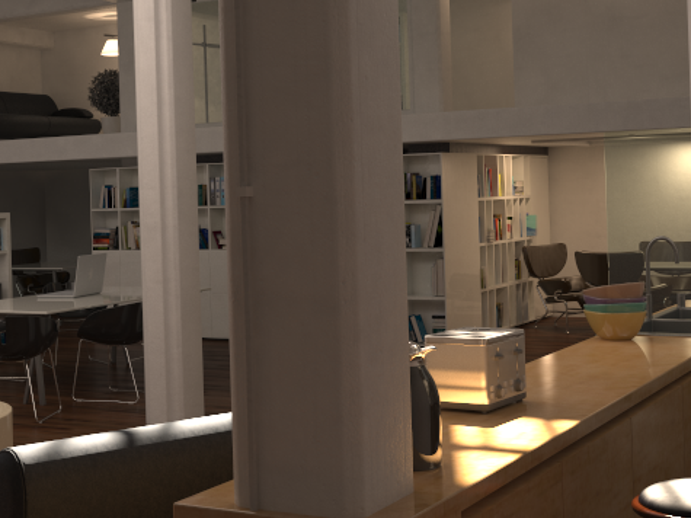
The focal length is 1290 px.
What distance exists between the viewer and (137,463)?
5.03m

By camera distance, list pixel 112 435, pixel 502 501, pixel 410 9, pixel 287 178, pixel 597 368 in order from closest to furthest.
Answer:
pixel 287 178 < pixel 502 501 < pixel 112 435 < pixel 597 368 < pixel 410 9

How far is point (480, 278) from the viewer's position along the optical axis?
58.0 ft

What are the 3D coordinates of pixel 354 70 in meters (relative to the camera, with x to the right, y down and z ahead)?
(0.02, -0.51, 3.52)

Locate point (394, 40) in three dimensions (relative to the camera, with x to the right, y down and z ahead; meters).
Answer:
(0.14, -0.64, 3.77)

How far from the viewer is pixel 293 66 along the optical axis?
354cm

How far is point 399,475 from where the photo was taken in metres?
3.77

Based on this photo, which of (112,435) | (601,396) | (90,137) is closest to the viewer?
(112,435)

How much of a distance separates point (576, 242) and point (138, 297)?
28.0 ft

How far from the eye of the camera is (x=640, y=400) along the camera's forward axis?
5802 mm

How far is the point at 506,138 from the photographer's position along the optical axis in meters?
16.2

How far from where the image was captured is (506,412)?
17.0ft

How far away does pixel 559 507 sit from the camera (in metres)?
4.74

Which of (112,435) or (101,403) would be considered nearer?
(112,435)

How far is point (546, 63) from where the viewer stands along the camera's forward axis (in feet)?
55.4

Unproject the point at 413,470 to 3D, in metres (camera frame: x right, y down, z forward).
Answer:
(0.21, 0.66, 4.14)

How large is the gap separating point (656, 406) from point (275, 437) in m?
2.91

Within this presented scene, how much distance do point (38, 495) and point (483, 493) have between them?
169 centimetres

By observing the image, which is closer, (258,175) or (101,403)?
(258,175)

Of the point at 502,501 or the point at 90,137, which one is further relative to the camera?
the point at 90,137

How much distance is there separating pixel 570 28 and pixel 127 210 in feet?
22.4

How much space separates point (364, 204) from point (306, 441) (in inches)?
26.4

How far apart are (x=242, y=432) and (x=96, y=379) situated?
1119 cm
